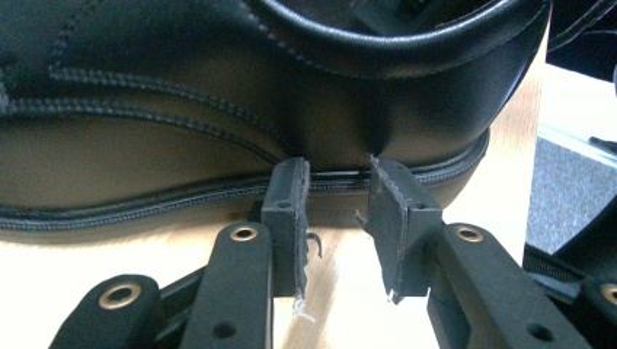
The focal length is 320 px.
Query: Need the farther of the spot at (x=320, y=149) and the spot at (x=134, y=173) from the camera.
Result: The spot at (x=134, y=173)
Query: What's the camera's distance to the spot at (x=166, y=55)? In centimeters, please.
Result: 9.7cm
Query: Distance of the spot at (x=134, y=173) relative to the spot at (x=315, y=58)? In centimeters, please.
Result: 8.9cm
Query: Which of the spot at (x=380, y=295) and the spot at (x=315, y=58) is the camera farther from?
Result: The spot at (x=380, y=295)
